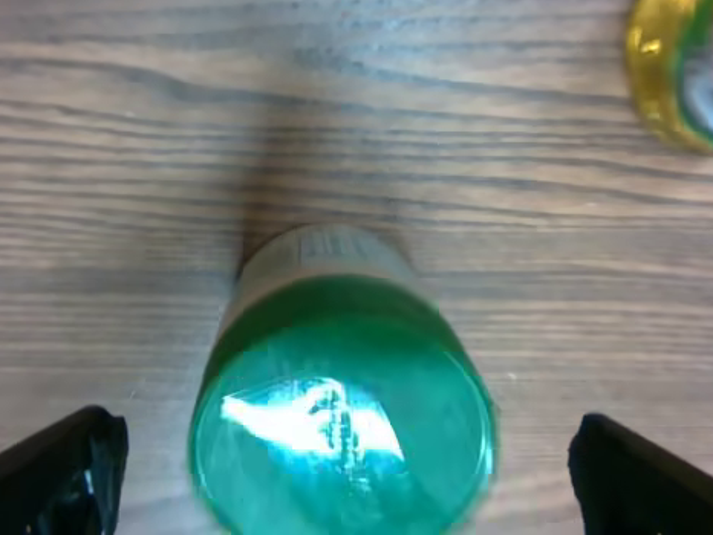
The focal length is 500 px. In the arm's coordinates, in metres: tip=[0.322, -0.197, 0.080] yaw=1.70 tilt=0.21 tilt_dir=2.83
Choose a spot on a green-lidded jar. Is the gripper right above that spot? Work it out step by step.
Green-lidded jar: at (343, 430)
Going straight down, the gripper lands at: (335, 420)
Offset right in the image ≈ 0.002 m
Offset up in the image ≈ -0.002 m
Image right, in the arm's axes = (cos(yaw), sin(yaw)) = (cos(1.70), sin(1.70)) = (-0.129, 0.992)
Image up, in the arm's axes = (-sin(yaw), cos(yaw)) = (-0.992, -0.129)
Move = offset right × image right + offset up × image up = 0.002 × (-0.129, 0.992) + (-0.002) × (-0.992, -0.129) = (0.002, 0.002) m
Goal = tip + move = (0.322, -0.197) + (0.002, 0.002) = (0.324, -0.195) m
Distance to move = √(0.002² + 0.002²) = 0.003 m
Lined up (within 0.02 m)? 0.003 < 0.02, so yes
